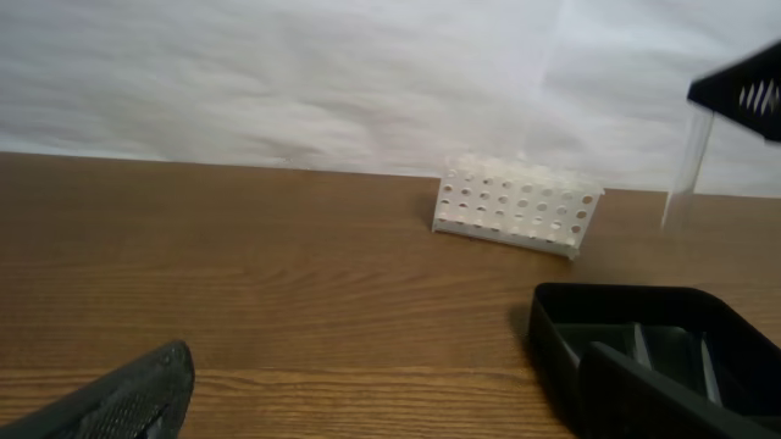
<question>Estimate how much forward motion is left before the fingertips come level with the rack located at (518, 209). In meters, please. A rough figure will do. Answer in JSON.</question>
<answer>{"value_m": 0.38}</answer>
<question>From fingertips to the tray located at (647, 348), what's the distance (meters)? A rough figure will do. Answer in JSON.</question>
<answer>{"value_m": 0.36}</answer>
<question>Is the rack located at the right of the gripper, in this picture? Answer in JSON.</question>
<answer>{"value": true}</answer>
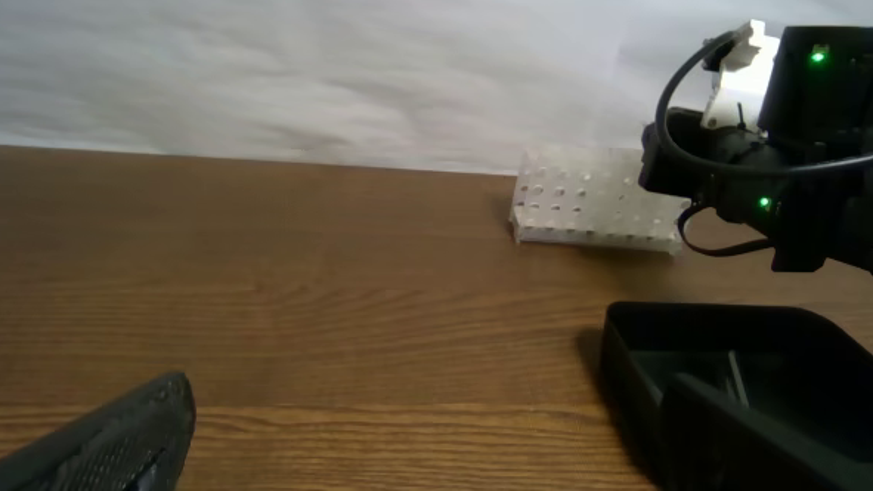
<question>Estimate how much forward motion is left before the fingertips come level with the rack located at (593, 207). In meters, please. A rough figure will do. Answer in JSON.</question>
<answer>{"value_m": 0.38}</answer>
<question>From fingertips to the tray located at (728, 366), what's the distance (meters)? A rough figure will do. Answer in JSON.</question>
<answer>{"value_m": 0.36}</answer>
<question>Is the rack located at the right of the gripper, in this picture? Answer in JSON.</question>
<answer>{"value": true}</answer>
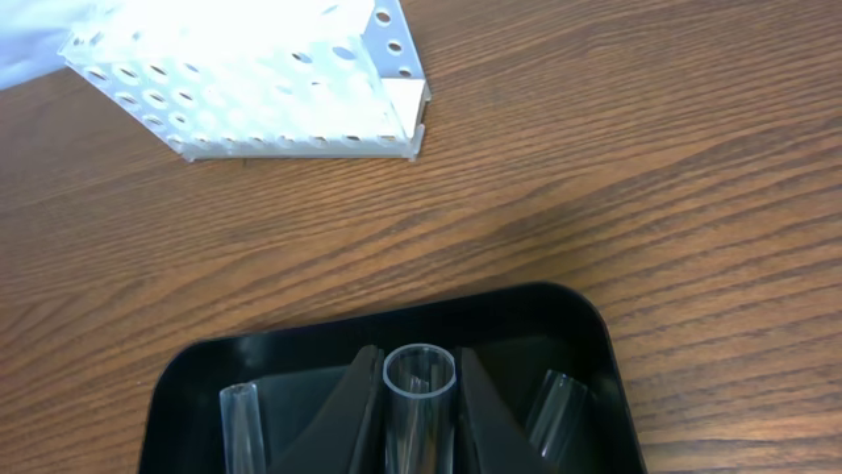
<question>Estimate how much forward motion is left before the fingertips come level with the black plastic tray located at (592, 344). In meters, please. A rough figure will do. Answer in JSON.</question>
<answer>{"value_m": 0.05}</answer>
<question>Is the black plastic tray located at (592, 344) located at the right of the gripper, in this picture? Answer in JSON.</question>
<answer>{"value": true}</answer>
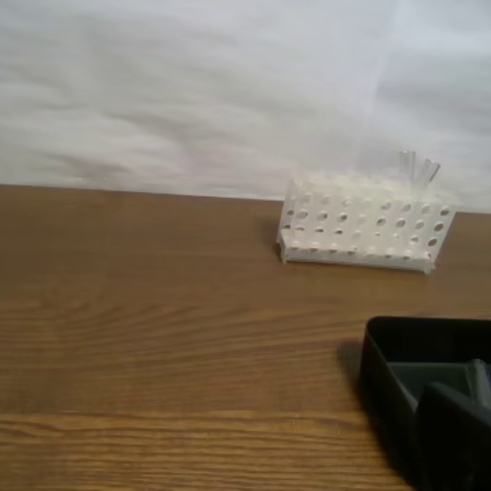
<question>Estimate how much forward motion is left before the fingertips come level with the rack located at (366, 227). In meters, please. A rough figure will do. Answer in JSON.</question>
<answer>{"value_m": 0.38}</answer>
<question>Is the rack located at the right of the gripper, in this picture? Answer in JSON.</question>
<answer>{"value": true}</answer>
